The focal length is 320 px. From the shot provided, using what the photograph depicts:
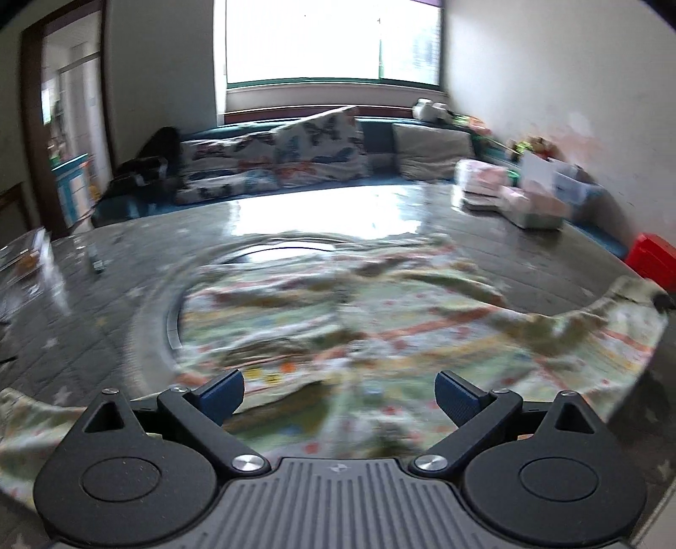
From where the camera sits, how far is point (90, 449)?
51 millimetres

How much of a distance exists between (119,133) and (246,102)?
1.086 metres

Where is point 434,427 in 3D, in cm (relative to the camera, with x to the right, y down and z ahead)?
(6.1, 8.6, 18.8)

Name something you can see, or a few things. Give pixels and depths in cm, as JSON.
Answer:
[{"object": "small patterned shirt", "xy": [338, 338], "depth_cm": 27.4}, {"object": "quilted table", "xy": [105, 330], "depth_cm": 27.3}]

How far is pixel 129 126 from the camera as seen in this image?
4.998ft

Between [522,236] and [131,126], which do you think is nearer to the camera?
[522,236]

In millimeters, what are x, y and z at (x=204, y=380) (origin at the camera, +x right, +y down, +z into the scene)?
(-107, 66, 225)

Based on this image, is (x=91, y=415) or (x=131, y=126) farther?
(x=131, y=126)

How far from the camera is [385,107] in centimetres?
224.5

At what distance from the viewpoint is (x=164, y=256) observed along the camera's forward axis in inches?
15.79

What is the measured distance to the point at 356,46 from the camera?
2.208m

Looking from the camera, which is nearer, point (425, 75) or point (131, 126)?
point (131, 126)

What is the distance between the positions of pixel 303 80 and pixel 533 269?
2743mm

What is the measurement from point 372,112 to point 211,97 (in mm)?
1268

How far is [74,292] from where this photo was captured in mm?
326

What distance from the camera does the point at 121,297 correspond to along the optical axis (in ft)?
1.055

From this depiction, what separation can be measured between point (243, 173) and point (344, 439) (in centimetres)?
179.6

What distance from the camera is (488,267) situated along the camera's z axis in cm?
38.0
